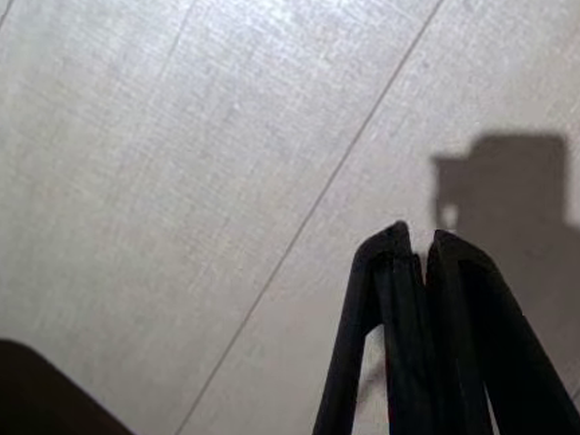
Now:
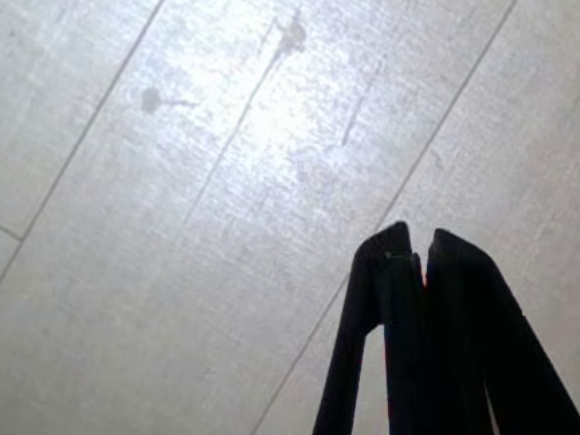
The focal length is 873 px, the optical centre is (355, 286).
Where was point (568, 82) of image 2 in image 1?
out of view
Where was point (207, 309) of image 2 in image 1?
[189, 181]
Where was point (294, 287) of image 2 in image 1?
[290, 155]
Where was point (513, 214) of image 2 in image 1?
[555, 67]
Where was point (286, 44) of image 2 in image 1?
out of view
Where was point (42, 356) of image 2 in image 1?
[1, 234]
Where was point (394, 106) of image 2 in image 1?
out of view
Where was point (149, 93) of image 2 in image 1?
out of view
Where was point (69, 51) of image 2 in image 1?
out of view
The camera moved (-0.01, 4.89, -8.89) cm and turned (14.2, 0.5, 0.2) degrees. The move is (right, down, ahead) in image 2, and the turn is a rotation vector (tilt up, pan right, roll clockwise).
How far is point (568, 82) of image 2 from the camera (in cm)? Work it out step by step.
Match in image 1: out of view, so can't triangulate
Estimated depth: about 57.7 cm
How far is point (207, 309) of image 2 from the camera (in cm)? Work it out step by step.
Match in image 1: (189, 181)
Lens distortion: small
Corrected for the turn = (189, 181) rotated by (-14.2, -0.5, -0.2) degrees = (181, 399)
Disparity in y = 399 - 309 = 90 px
Pixels from centre = 399 - 286 = 113 px
Depth = (focal length * move down - pixels from centre * move ahead) / disparity = (873 * 4.89 - 113 * (-8.89)) / 90 = (4268.97 - (-1004.57)) / 90 = 5273.54 / 90 = 58.6 cm
